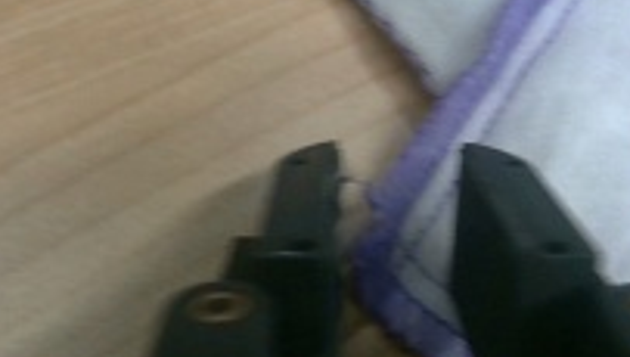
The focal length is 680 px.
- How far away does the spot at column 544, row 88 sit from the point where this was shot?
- 0.101 metres
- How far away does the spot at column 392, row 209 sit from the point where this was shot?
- 0.098 metres
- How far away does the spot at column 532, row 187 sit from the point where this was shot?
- 0.083 metres
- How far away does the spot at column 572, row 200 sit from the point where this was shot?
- 0.095 metres
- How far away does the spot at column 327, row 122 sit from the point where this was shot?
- 0.122 metres
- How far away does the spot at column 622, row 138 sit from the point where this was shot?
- 0.100 metres
